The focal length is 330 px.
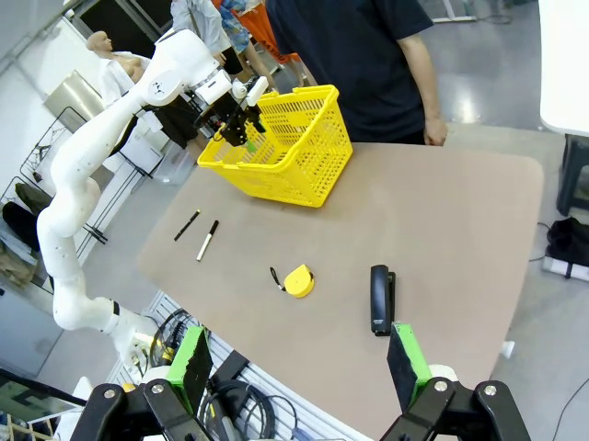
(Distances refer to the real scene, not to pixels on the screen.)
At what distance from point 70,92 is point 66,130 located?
50.0 centimetres

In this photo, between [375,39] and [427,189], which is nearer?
[427,189]

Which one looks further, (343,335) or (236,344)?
(236,344)

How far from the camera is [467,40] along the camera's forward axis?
2.374 m

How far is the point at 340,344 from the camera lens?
1.864 ft

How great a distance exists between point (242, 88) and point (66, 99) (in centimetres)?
410.6

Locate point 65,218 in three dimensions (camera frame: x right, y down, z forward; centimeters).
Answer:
(-55.0, -2.2, 67.0)

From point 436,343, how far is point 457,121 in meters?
1.914

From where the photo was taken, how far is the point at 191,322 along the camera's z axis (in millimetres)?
1007

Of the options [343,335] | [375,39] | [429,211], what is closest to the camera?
[343,335]

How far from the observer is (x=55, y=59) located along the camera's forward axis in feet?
10.099

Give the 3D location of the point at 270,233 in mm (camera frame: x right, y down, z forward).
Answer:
(-62, 16, 833)

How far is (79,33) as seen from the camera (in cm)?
315.6

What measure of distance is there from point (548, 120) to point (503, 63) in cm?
204.4

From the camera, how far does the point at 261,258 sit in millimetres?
798

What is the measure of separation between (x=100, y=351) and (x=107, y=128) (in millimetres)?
2873

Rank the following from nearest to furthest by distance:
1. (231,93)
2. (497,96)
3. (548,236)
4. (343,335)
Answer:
(343,335) → (231,93) → (548,236) → (497,96)

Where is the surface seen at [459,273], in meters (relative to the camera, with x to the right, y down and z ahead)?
(0.282, 0.079, 0.520)

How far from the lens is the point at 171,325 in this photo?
1049 mm

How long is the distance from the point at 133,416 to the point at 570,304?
1.592 metres

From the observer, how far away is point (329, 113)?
0.701 metres

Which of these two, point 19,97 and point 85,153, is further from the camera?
point 19,97

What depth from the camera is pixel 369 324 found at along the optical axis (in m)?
0.559
